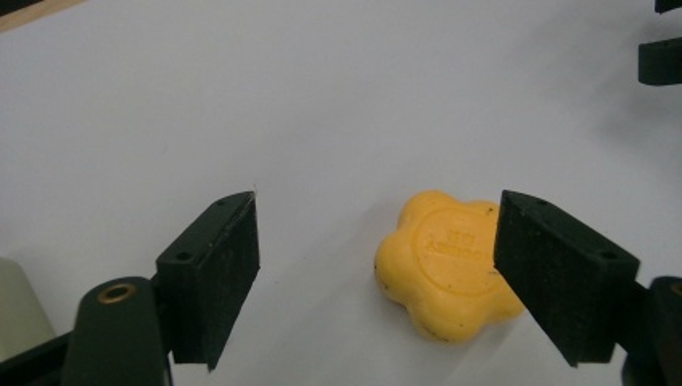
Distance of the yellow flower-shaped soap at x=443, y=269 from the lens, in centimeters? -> Depth: 13.8 centimeters.
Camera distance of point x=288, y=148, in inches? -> It's 8.4 inches away.
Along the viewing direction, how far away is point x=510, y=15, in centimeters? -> I'd estimate 27.7 centimeters.
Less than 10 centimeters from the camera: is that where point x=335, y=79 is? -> No
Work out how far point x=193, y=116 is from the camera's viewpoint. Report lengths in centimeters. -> Estimated at 22.7 centimeters.
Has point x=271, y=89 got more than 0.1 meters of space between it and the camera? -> Yes
